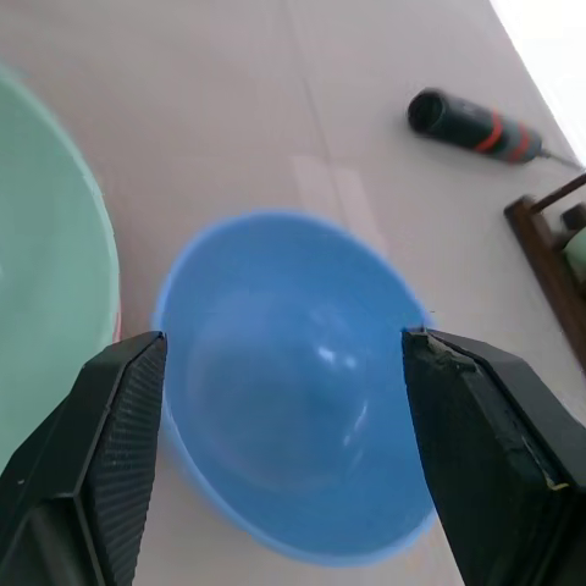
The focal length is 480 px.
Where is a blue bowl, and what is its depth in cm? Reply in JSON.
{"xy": [282, 316], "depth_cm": 22.5}
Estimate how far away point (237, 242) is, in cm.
18.7
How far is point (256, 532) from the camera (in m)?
0.135
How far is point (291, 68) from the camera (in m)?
0.350
